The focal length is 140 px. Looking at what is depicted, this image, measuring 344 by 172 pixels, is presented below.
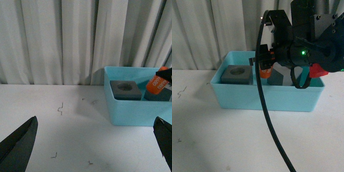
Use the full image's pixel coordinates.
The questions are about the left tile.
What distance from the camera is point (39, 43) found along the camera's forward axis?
528 mm

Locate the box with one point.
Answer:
(144, 111)

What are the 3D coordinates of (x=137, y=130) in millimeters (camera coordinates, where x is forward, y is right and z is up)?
(439, 156, -135)

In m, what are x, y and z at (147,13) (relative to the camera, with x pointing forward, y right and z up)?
(0.503, 0.211, 0.249)

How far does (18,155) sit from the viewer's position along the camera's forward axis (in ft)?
0.240

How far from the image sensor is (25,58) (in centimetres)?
57.4

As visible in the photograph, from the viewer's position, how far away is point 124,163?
1.136ft

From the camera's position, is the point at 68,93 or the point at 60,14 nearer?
the point at 60,14

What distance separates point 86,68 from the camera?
0.604 metres

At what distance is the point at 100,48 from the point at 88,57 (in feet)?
0.203

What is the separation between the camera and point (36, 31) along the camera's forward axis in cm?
50.3

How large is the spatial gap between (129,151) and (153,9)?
461 mm

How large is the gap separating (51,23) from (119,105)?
36.3 centimetres

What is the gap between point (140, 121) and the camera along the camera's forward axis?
0.437 metres

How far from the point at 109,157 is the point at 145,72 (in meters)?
0.391

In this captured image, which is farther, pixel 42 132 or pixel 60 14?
pixel 60 14

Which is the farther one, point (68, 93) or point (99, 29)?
point (68, 93)

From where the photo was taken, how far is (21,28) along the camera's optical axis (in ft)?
1.673
